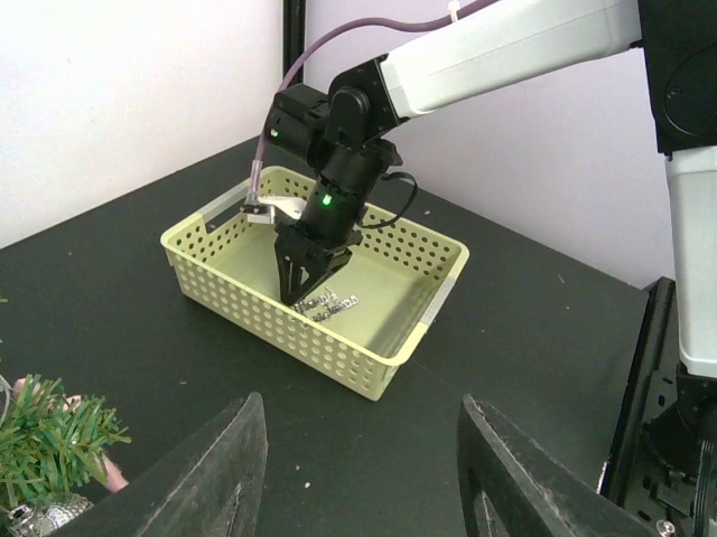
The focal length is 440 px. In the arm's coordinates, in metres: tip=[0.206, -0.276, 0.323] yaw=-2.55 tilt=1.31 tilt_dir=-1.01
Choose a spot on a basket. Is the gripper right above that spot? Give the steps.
Basket: pixel (336, 352)
Going straight down, the gripper lands: below the image
Error right in the image ~ 0.002 m
Error up in the image ~ 0.216 m
Image right, in the arm's axes = (cos(yaw), sin(yaw)) = (cos(-2.55), sin(-2.55)) = (-0.830, -0.558)
Image up, in the arm's axes = (-sin(yaw), cos(yaw)) = (0.558, -0.830)
Move = error right * image right + error up * image up = 0.002 * (-0.830, -0.558) + 0.216 * (0.558, -0.830) = (0.119, -0.180) m
Target = tip + move = (0.206, -0.276) + (0.119, -0.180) = (0.325, -0.456) m
Distance to move = sqrt(0.119**2 + (-0.180)**2) = 0.216 m
Lined up (within 0.02 m)? 0.216 >= 0.02, so no
